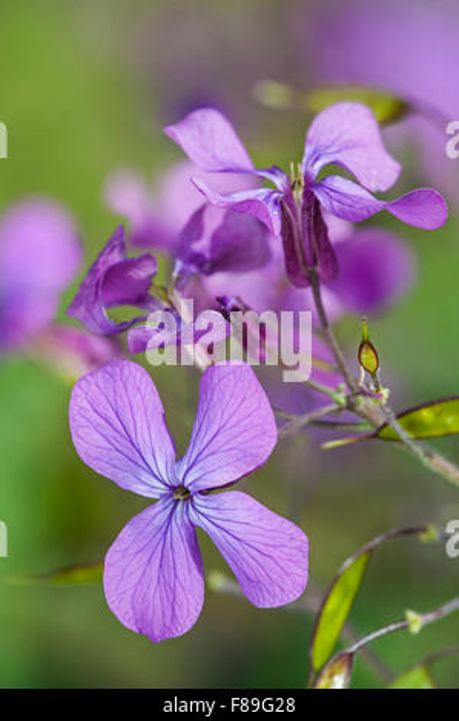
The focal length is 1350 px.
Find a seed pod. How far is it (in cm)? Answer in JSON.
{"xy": [369, 355], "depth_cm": 12.6}
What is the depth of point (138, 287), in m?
0.142
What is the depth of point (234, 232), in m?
0.150
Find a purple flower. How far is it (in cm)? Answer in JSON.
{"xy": [306, 183], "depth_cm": 13.9}
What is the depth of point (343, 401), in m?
0.136
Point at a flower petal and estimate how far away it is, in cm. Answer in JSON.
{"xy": [155, 572], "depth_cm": 13.1}
